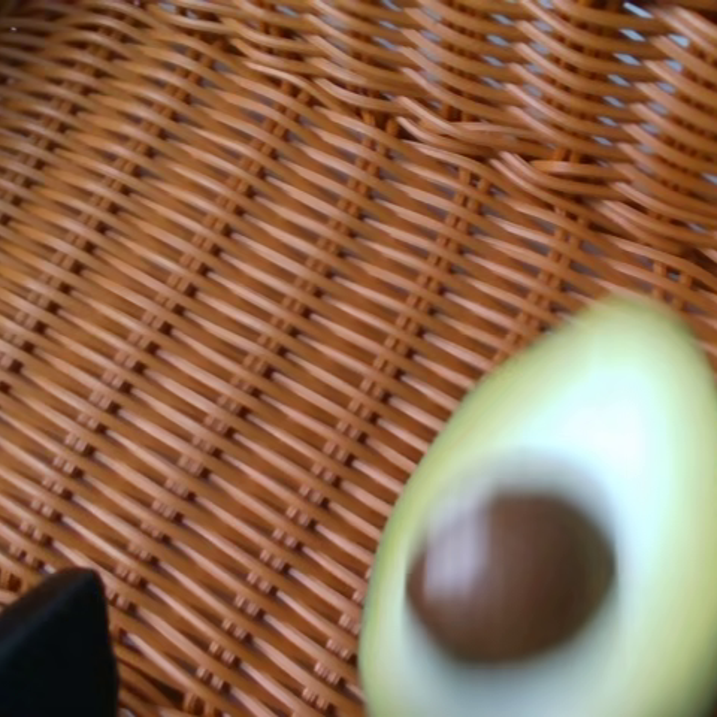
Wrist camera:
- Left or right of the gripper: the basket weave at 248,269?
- left
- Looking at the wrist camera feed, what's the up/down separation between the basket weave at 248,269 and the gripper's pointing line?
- 1.8cm up
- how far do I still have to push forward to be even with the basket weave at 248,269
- ~9.3cm
